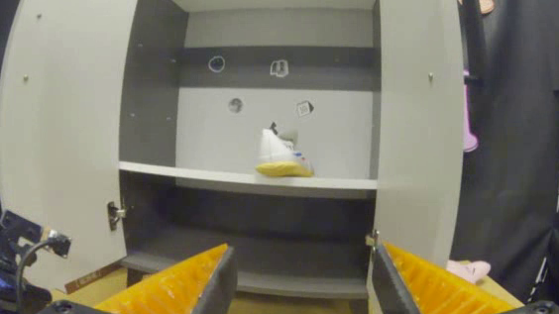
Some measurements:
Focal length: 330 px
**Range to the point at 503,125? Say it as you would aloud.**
Eighty-five centimetres

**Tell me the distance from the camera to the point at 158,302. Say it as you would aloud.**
Ten centimetres

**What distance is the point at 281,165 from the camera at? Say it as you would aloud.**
Forty-seven centimetres

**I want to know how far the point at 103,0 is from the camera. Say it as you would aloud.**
Forty-two centimetres

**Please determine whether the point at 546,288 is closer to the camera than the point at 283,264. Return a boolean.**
False

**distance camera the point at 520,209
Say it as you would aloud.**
Eighty-five centimetres

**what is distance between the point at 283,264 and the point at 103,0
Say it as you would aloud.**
Sixty-four centimetres

